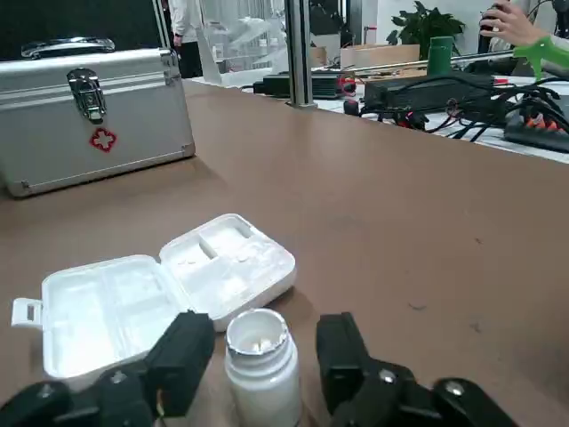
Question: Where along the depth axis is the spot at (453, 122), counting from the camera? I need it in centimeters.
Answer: 61.8 centimeters.

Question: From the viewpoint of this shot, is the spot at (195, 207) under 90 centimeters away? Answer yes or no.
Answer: Yes.

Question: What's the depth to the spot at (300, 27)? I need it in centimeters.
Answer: 73.5 centimeters.

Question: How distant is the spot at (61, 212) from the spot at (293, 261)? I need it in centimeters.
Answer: 32.0 centimeters.

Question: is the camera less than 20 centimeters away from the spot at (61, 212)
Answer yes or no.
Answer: No.

